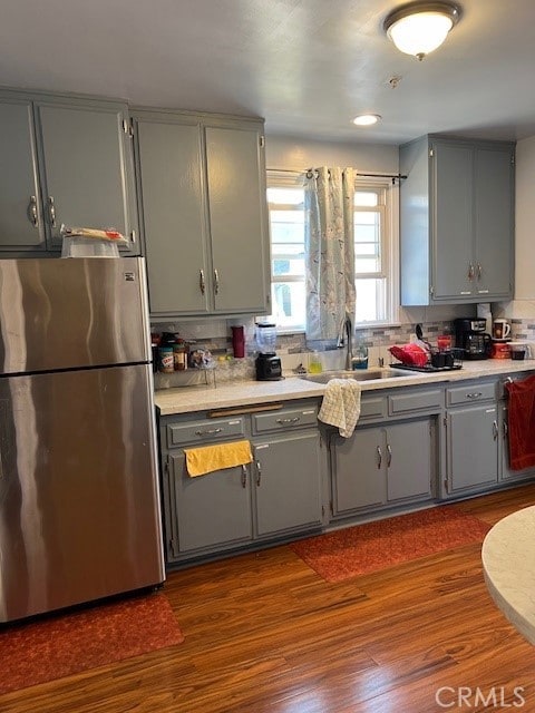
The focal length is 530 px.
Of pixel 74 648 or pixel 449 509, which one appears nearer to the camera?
pixel 74 648

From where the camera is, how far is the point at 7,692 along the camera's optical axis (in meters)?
1.95

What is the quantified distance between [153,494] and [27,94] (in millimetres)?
1987

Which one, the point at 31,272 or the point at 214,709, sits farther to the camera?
the point at 31,272

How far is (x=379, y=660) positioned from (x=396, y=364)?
2.16 meters

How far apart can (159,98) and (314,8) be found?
110cm

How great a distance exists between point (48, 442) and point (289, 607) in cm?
131

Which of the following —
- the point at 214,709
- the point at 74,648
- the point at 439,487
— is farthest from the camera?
the point at 439,487

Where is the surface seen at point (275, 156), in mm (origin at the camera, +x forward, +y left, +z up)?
(3471, -55, 1313)

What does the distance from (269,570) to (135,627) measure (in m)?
0.74

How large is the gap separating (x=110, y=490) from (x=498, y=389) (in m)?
2.56

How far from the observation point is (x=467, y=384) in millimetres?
3430

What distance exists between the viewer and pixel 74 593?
241cm

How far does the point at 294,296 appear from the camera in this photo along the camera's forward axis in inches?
145

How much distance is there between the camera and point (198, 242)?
9.82 ft

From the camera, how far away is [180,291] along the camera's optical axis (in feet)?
9.77

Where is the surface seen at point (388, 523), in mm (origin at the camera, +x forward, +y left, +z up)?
(3273, -749, -1032)

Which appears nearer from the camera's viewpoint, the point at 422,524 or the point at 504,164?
the point at 422,524

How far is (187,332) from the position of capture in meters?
3.31

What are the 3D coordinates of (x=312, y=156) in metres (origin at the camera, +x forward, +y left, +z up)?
(3.59, -0.31, 1.36)

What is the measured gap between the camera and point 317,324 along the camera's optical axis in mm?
3557

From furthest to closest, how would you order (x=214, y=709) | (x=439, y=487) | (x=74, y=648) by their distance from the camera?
1. (x=439, y=487)
2. (x=74, y=648)
3. (x=214, y=709)

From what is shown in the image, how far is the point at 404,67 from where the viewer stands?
246 cm
